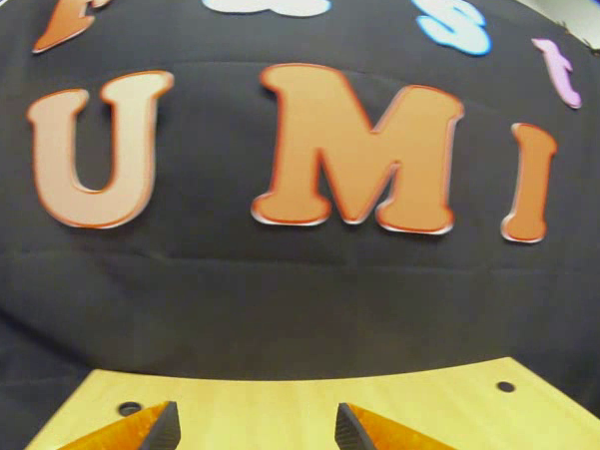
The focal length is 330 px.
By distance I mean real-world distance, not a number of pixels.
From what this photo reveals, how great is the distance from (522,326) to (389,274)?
50.8 centimetres

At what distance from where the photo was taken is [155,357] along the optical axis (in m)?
0.568

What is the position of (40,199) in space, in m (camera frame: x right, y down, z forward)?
(-0.495, -0.082, 0.470)

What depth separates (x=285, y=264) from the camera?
0.579m

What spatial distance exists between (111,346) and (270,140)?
573 mm

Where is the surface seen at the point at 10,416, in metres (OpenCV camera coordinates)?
(-0.657, 0.470, 0.365)

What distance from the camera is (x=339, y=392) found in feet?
1.970

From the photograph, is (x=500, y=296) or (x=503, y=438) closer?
(x=503, y=438)

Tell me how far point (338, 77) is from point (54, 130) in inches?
21.15

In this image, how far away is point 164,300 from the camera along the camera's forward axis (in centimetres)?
55.0

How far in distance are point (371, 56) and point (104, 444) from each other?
66.8 cm

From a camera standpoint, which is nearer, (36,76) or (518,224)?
(36,76)

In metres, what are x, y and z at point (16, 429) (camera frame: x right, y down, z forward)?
(-0.649, 0.511, 0.358)

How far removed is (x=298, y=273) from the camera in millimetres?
583

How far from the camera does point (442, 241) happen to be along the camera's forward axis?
2.004 feet

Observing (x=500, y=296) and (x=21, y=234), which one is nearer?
(x=21, y=234)

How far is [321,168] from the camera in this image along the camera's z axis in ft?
1.805

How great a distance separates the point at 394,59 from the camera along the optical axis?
52.0 centimetres

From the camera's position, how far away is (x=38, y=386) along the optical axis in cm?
44.7

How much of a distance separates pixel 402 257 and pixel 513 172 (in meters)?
0.363

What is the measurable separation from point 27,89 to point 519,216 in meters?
1.130
